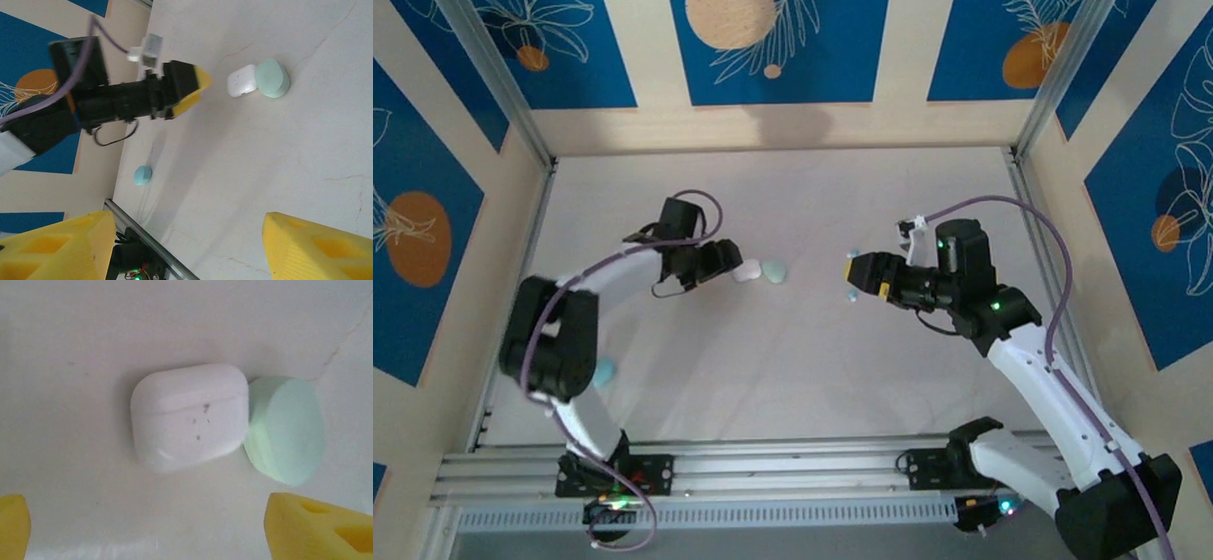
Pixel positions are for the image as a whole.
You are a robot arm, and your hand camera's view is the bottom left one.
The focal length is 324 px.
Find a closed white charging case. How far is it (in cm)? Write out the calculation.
Pixel: (190, 416)
Opposite edges: (184, 368), (198, 463)
Span in the image = sqrt((198 - 184)^2 + (463 - 368)^2) = 96 px
Actual span: about 4.3 cm
Depth = focal length * actual span / span in the image = 324 * 4.3 / 96 = 14.5 cm
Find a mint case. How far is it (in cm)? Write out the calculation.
Pixel: (285, 430)
Opposite edges: (280, 482), (290, 377)
Span in the image = sqrt((290 - 280)^2 + (482 - 377)^2) = 105 px
Actual span: about 5.5 cm
Depth = focal length * actual span / span in the image = 324 * 5.5 / 105 = 17.0 cm
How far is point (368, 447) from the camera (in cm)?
24.3
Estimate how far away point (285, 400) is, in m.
0.15
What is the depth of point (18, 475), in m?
0.13
